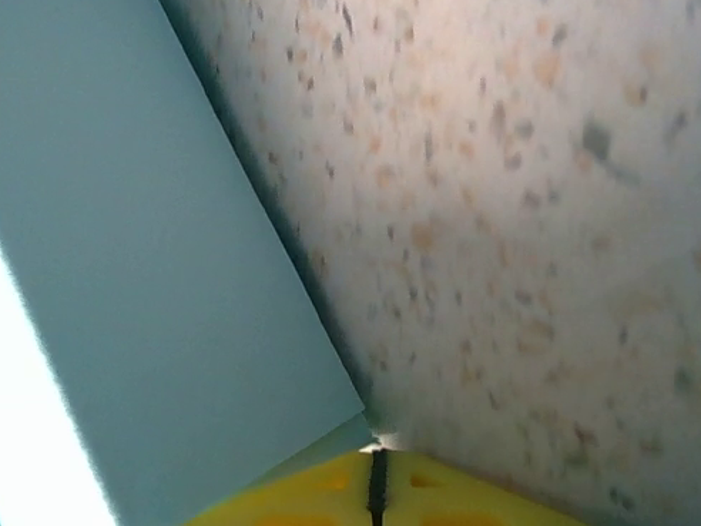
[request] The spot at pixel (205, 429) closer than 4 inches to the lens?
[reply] Yes.
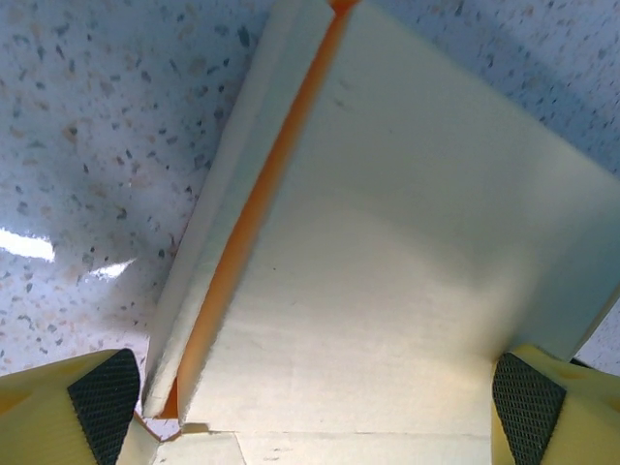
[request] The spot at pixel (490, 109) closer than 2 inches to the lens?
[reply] No.
